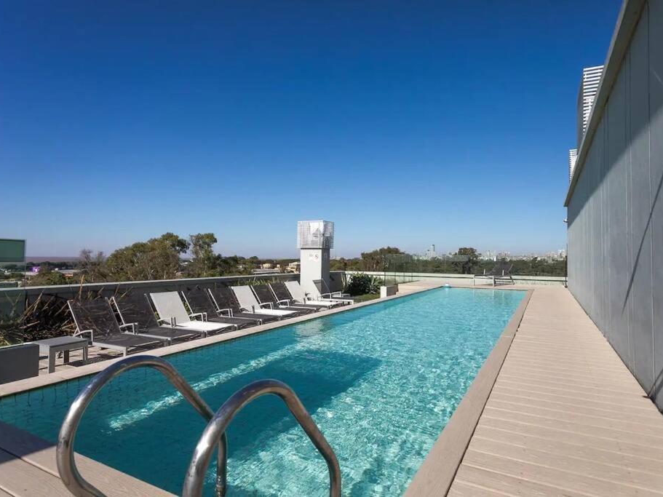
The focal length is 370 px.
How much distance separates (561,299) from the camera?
11778 millimetres

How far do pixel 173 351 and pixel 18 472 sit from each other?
3.49 meters

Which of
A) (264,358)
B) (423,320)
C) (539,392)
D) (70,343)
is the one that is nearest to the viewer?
(539,392)

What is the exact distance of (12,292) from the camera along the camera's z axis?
4831 millimetres

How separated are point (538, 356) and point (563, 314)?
4.50 meters

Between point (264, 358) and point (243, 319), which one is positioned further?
point (243, 319)

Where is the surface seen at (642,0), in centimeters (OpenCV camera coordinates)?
(292, -233, 341)

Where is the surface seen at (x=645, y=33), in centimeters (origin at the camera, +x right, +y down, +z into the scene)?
(296, -203, 341)

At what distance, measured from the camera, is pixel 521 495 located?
6.48 ft

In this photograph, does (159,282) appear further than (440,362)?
Yes

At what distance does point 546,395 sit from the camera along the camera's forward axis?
134 inches

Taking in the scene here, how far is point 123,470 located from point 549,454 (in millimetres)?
3152

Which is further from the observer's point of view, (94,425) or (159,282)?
(159,282)

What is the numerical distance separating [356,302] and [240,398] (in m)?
10.7

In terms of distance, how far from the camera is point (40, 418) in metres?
3.68

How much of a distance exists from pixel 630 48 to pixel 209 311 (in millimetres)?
8163

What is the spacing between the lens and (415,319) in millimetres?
9910

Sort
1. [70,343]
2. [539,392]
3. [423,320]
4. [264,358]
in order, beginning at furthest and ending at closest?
[423,320], [264,358], [70,343], [539,392]

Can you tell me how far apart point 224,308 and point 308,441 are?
5576mm

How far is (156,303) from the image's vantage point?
7.35 meters

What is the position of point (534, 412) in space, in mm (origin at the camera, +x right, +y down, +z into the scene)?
(1686, 1365, 3031)

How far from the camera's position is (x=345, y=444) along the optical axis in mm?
3462

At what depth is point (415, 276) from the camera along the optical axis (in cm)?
2161
